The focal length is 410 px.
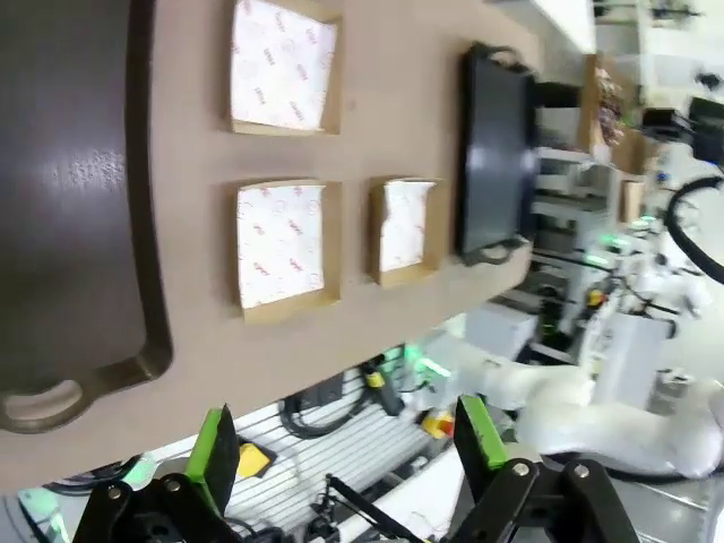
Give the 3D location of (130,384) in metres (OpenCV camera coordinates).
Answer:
(-0.213, 0.099, 0.343)

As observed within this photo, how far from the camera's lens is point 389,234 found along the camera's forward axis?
1.880 feet

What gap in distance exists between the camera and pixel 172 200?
0.36 m

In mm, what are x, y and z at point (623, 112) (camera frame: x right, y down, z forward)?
(364, -226, 438)

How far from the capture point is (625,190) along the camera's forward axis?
1.78 metres

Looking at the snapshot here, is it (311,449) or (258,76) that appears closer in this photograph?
(258,76)

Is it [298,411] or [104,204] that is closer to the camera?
[104,204]

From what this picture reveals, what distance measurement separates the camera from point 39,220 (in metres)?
0.27

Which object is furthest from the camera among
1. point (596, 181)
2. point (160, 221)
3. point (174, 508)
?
point (596, 181)

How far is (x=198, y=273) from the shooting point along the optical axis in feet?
1.29

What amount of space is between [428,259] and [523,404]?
0.43m

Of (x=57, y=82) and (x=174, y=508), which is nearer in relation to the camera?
(x=174, y=508)

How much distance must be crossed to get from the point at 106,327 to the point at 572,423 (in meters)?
0.80

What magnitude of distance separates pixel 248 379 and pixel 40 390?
24.3cm

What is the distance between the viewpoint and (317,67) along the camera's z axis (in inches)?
16.26

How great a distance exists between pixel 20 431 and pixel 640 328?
9.050 feet

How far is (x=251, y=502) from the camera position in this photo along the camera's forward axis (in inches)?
27.73

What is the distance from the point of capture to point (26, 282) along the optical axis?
0.27 m

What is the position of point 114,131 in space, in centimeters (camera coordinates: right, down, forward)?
(-20.6, -12.8, 29.6)

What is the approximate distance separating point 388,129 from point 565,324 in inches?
88.07

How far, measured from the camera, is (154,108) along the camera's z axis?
32.1 centimetres

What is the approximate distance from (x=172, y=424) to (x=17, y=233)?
0.857ft

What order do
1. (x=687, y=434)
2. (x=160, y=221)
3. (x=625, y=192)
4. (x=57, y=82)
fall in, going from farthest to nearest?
(x=625, y=192) > (x=687, y=434) > (x=160, y=221) > (x=57, y=82)
